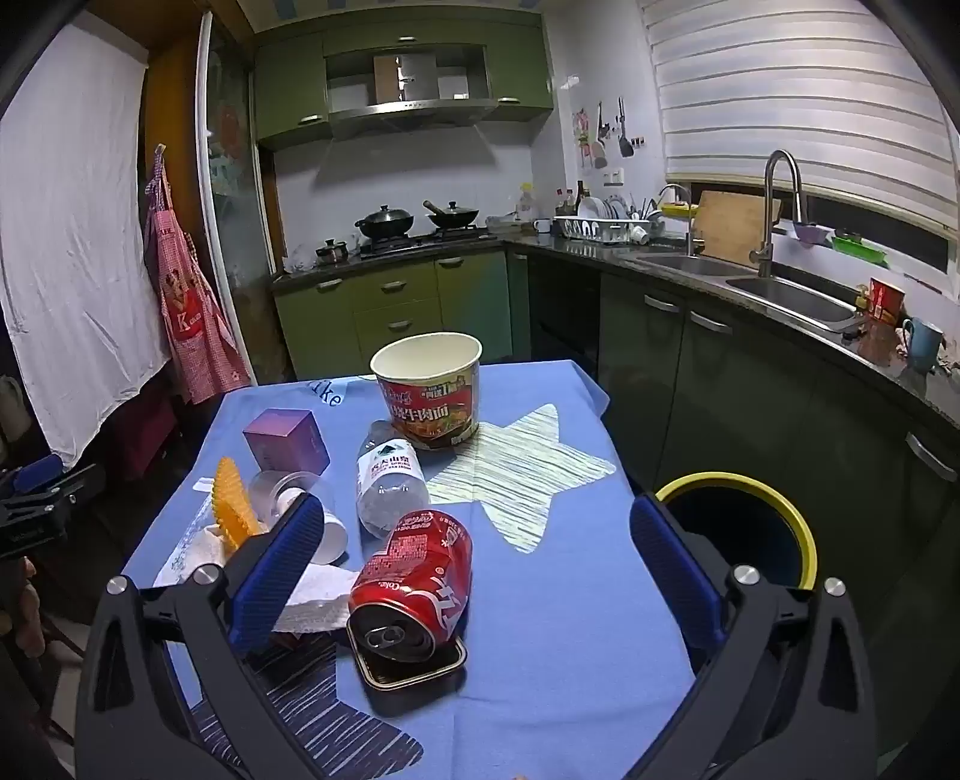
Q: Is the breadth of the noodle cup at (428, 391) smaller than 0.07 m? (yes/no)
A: no
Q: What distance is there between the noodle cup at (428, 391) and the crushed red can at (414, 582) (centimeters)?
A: 22.9 cm
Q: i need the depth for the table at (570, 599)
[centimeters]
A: 25.4 cm
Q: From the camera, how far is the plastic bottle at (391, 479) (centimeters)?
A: 30.9 cm
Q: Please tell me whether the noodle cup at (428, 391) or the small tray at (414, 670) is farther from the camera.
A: the noodle cup
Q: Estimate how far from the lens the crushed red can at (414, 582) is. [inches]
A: 7.8 in
